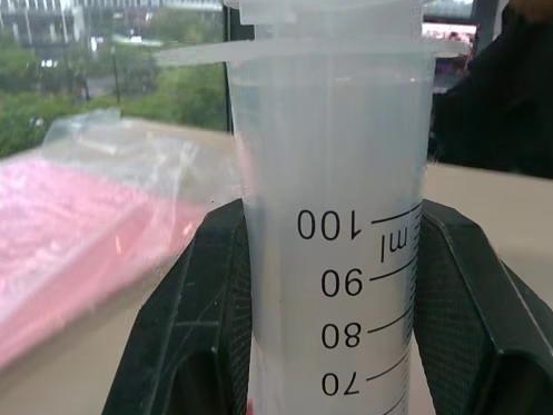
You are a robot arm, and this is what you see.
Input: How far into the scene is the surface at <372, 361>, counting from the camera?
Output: 8.4 centimeters
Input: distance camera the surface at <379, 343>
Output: 8.3 centimeters
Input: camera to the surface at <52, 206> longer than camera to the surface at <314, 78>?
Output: Yes
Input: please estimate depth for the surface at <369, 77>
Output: 6.8 centimeters
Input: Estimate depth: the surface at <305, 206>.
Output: 7.4 centimeters
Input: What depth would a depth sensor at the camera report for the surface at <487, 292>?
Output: 6.3 centimeters
